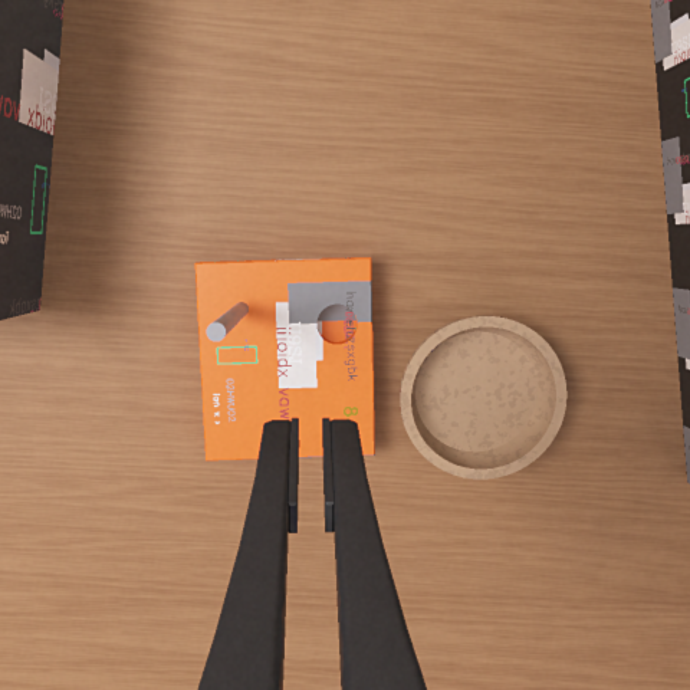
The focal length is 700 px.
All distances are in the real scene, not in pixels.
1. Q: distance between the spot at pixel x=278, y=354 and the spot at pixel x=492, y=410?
3.3 inches.
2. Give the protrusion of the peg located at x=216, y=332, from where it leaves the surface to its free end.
2.4 inches.
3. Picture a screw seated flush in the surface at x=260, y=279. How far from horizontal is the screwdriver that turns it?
90°.
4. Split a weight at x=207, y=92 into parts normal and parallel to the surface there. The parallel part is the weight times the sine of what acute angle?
0°.
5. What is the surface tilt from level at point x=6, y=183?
90°.
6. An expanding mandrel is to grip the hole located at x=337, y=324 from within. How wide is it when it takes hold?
0.6 inches.
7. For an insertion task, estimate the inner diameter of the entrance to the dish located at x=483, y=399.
2.0 inches.
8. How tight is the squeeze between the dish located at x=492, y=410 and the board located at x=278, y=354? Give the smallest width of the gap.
0.4 inches.
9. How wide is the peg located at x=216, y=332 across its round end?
0.2 inches.
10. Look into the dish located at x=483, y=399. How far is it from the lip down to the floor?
0.4 inches.
